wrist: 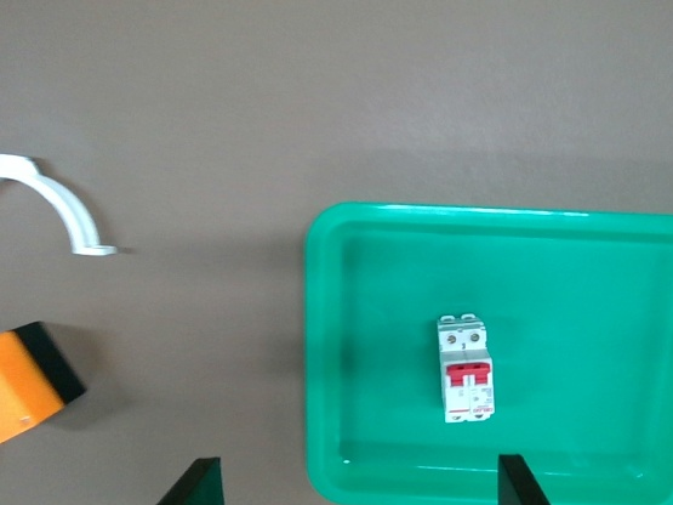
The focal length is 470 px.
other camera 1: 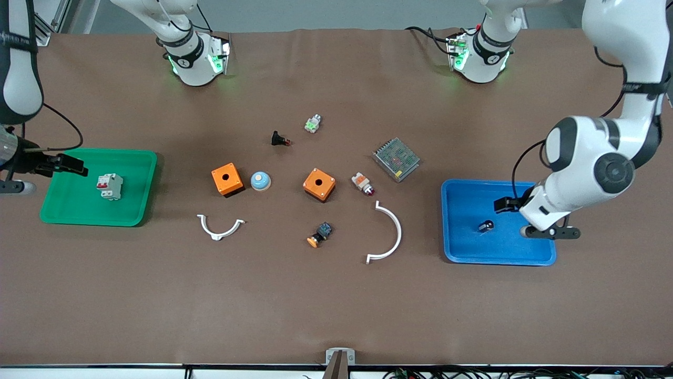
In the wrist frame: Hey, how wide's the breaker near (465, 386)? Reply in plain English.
It measures about 3.6cm.
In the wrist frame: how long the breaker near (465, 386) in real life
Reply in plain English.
I'd guess 8.7cm.
